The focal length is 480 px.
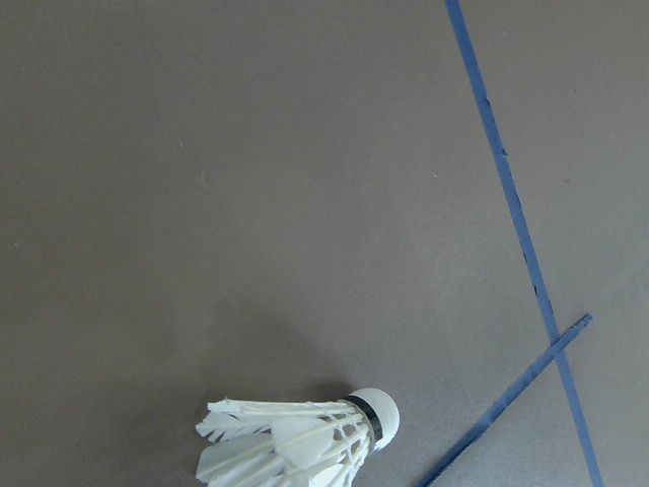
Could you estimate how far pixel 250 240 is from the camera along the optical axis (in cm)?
20.3

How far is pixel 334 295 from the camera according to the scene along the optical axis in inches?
8.87

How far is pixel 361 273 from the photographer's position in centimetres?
23.3

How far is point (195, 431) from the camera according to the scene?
195mm

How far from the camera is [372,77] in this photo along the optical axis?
0.229m

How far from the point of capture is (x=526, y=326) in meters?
0.299

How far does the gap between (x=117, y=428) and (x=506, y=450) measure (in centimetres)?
23.1

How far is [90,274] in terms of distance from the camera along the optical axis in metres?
0.172

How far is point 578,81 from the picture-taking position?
0.312 m

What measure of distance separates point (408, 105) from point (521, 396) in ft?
0.636

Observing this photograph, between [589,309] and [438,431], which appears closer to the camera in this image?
[438,431]

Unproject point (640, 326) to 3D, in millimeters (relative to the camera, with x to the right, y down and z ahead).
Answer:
(246, 58, 371)

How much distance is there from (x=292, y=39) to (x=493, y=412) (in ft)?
0.774

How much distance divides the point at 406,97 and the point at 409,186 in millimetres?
44

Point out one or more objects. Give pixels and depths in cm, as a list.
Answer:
- shuttlecock (304, 447): 17.4 cm

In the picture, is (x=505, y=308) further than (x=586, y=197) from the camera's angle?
No

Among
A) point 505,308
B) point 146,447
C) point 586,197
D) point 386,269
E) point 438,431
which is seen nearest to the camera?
point 146,447

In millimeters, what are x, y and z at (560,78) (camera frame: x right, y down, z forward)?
(150, -110, 302)
